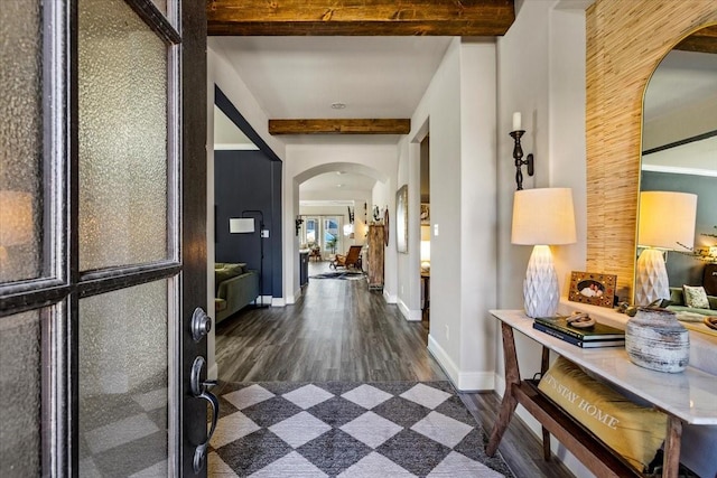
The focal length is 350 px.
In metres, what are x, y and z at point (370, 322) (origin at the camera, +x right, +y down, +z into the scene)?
(0.16, 1.12, 4.68)

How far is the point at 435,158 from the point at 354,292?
427 centimetres

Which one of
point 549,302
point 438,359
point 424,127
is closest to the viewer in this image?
point 549,302

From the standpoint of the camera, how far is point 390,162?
5961mm

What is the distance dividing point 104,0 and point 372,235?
284 inches

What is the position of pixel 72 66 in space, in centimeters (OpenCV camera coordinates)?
(-41, -25, 50)

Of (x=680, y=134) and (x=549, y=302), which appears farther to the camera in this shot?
(x=549, y=302)

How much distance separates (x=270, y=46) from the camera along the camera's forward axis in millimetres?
2988

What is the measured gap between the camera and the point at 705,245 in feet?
3.80

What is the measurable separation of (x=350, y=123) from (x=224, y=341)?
3223 mm

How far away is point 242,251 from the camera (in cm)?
598

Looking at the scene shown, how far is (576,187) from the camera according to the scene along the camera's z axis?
5.91ft

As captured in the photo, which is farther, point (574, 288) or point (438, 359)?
point (438, 359)

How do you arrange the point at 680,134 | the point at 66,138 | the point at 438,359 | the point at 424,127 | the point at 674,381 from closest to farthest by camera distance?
the point at 66,138 < the point at 674,381 < the point at 680,134 < the point at 438,359 < the point at 424,127

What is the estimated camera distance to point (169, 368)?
75 cm

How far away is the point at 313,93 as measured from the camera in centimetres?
398

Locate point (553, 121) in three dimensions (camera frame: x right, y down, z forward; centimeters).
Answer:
(107, -65, 192)

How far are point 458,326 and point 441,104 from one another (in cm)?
199

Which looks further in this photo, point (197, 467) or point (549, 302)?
point (549, 302)

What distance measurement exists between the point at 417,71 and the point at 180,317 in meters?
3.36

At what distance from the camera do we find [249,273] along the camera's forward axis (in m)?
5.39

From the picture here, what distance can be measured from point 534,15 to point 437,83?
1368 mm

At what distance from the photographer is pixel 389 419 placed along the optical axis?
2223 millimetres
